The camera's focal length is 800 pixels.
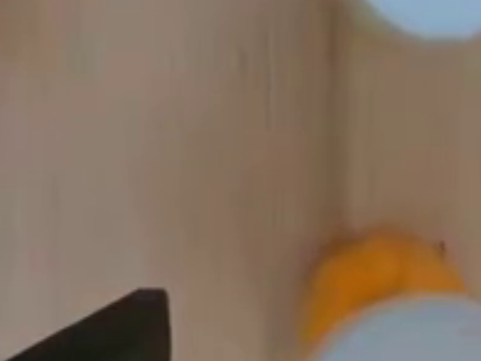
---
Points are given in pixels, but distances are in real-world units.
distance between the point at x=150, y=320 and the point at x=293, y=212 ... 80 millimetres
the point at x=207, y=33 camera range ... 170 millimetres
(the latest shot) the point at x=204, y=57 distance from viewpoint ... 170 millimetres
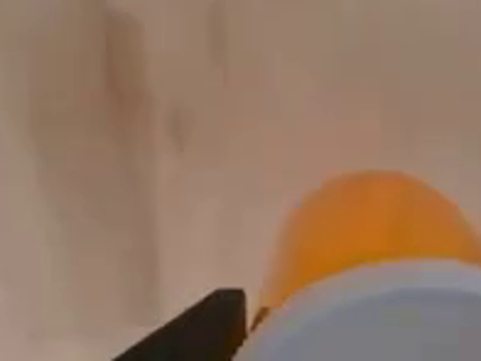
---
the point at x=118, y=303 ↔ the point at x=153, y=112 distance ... 45 millimetres
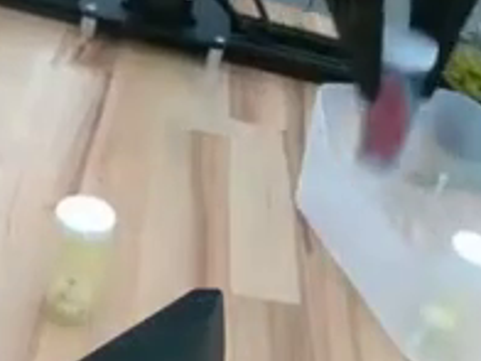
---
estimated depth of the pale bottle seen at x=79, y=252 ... 376 millimetres
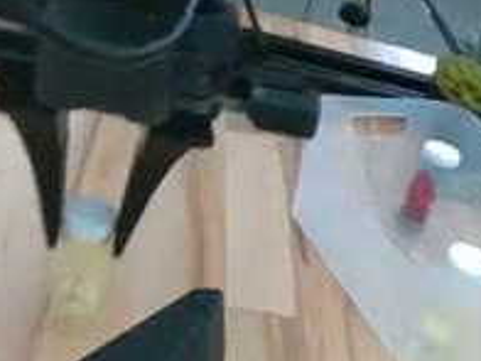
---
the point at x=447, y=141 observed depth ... 571 millimetres
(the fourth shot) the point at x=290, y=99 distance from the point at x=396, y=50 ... 527 millimetres
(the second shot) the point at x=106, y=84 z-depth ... 169 millimetres
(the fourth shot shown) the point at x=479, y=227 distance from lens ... 552 millimetres
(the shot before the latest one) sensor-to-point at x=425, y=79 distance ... 348 millimetres
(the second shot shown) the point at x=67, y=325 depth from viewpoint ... 185 millimetres
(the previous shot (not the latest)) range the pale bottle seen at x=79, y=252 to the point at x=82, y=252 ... 1 millimetre
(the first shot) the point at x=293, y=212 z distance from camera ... 174 millimetres
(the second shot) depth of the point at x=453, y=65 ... 169 millimetres
